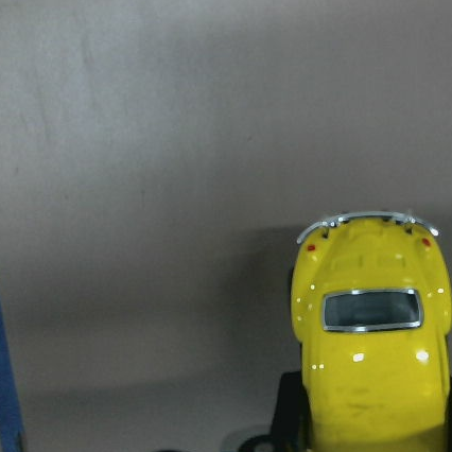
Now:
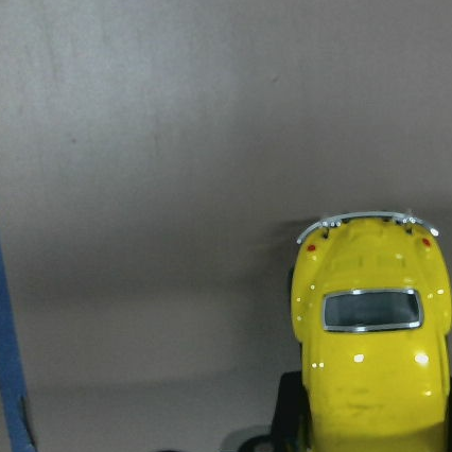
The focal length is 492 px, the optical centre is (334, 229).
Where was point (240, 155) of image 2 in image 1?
[218, 205]
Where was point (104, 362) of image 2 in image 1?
[96, 397]
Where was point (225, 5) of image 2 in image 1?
[201, 75]
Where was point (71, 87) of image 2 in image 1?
[63, 149]
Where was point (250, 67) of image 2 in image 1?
[225, 128]
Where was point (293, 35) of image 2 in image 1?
[262, 99]
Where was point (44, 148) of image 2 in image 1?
[38, 203]
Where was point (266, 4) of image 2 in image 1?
[238, 73]
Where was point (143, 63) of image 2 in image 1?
[129, 126]
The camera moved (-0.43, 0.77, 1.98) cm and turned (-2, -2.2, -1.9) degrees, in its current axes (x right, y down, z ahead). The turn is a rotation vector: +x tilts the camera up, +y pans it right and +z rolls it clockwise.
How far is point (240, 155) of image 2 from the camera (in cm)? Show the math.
In image 1: (218, 205)
Lens distortion: small
With the camera's turn undone = (218, 205) rotated by (2, 2.2, 1.9) degrees = (239, 185)
Disparity in y = 185 - 155 = 30 px
Pixels from centre = 185 - 229 = -44 px
Depth = (focal length · move down - pixels from centre · move ahead) / disparity = (492 · 0.77 - (-44) · 1.98) / 30 = (378.84 - (-87.12)) / 30 = 465.96 / 30 = 15.5 cm
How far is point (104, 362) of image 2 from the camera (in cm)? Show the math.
In image 1: (96, 397)
Lens distortion: small
With the camera's turn undone = (96, 397) rotated by (2, 2.2, 1.9) degrees = (116, 368)
Disparity in x = 116 - 104 = 12 px
Pixels from centre = 116 - 334 = -218 px
Depth = (focal length · move right - pixels from centre · move ahead) / disparity = (492 · (-0.43) - (-218) · 1.98) / 12 = (-211.56 - (-431.64)) / 12 = 220.08 / 12 = 18.3 cm
